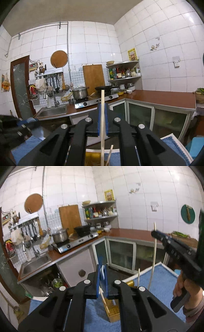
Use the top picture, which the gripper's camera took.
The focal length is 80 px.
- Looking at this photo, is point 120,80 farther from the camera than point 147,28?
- yes
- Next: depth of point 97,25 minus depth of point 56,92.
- 1.5 feet
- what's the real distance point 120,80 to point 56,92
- 4.6 feet
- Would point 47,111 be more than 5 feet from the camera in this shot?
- no
